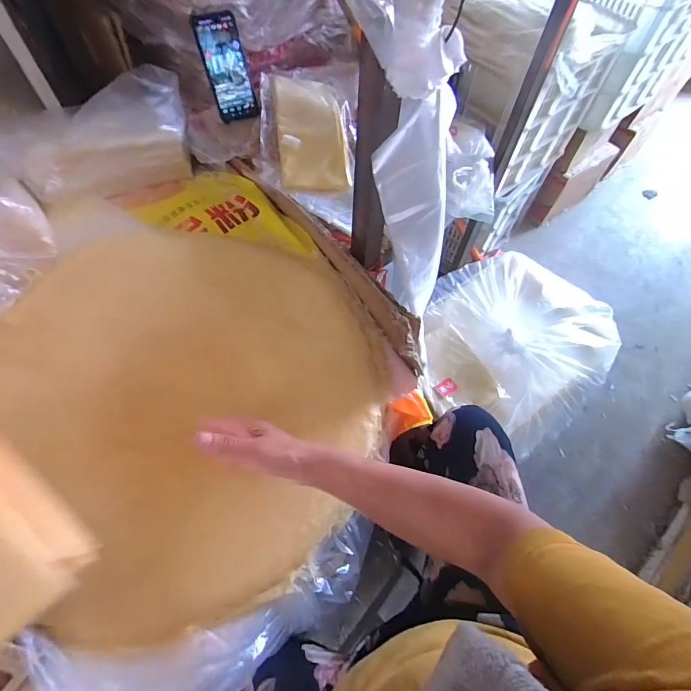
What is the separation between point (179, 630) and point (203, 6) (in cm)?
91.3

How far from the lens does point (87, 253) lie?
0.630 meters

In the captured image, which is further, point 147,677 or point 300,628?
point 300,628

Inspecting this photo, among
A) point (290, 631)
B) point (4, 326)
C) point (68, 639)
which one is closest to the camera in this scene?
point (68, 639)

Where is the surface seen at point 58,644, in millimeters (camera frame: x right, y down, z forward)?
(-287, 302, 393)

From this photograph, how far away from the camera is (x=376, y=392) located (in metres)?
0.577

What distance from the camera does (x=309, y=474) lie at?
0.405m

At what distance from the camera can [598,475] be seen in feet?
3.394

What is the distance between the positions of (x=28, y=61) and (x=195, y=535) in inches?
30.96

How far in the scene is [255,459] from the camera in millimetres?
391

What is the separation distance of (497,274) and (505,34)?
19.51 inches

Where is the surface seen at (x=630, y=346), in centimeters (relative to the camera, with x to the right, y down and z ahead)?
(100.7, 0.7, 131.4)

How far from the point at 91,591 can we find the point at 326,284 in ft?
1.647

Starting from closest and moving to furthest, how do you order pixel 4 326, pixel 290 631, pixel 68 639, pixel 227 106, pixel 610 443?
1. pixel 68 639
2. pixel 290 631
3. pixel 4 326
4. pixel 227 106
5. pixel 610 443

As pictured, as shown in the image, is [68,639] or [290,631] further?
[290,631]

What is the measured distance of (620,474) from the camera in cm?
101.0

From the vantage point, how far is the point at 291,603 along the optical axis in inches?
19.62

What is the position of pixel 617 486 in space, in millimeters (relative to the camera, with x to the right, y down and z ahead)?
(736, 383, 1000)

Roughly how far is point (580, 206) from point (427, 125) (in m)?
1.525

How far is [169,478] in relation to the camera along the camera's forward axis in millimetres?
481

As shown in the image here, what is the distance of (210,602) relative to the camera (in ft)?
1.463

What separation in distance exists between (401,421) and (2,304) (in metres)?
0.638
